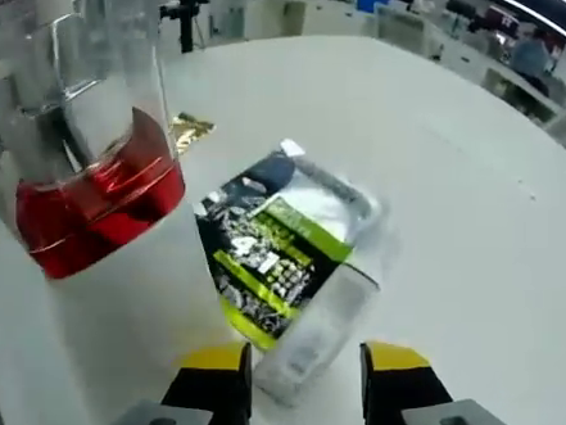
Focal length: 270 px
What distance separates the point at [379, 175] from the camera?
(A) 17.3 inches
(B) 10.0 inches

B

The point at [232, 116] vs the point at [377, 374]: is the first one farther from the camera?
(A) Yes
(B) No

A

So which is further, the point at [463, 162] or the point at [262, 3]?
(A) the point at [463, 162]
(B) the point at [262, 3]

B

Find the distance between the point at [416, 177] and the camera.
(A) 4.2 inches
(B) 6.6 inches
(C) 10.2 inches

C

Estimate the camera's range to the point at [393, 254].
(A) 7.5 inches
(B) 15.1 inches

A

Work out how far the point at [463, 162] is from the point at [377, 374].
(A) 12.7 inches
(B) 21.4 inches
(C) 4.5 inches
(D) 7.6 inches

A

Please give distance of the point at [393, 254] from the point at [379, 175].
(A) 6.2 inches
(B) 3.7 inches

B

